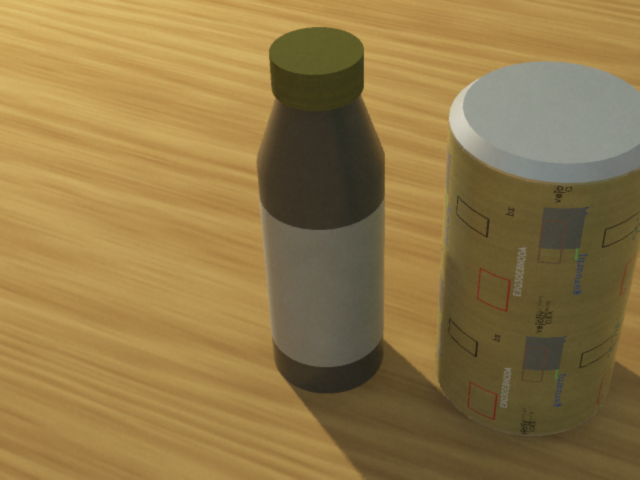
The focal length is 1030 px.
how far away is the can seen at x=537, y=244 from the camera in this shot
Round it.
It's 0.31 metres away.
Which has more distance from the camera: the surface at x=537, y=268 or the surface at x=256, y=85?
Looks like the surface at x=256, y=85.
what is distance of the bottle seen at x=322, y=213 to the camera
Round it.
I'd estimate 0.34 metres.
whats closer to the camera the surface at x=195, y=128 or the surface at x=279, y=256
The surface at x=279, y=256, by the look of it.
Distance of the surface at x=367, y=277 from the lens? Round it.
The camera is 0.37 metres from the surface at x=367, y=277.
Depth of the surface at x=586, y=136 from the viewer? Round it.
The depth is 0.31 metres.
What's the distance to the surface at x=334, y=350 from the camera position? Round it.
I'd estimate 0.38 metres.
